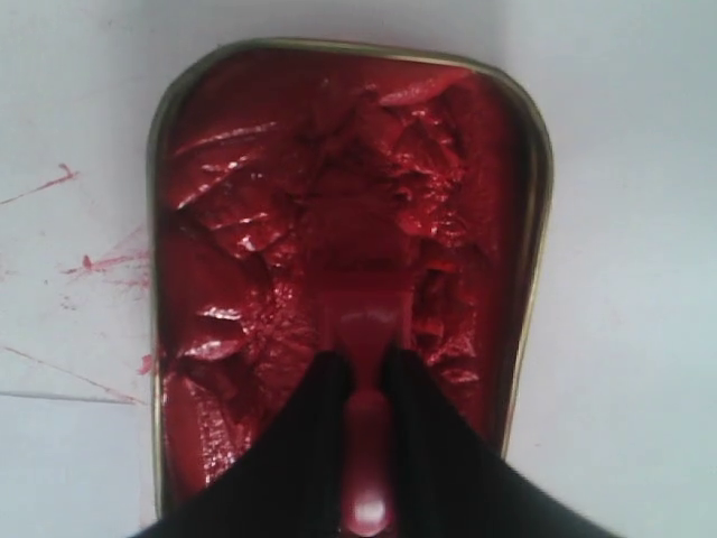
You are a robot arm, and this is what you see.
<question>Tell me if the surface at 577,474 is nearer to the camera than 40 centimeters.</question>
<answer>Yes.</answer>
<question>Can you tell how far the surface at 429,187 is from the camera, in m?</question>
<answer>It's 0.127 meters away.</answer>
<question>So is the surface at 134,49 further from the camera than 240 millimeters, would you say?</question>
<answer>No.</answer>
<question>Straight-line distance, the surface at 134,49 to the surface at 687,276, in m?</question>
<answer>0.148 meters or so.</answer>
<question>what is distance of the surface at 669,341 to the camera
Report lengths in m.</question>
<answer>Somewhere near 0.152 meters.</answer>
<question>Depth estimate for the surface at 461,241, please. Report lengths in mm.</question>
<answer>Depth: 132 millimeters.</answer>
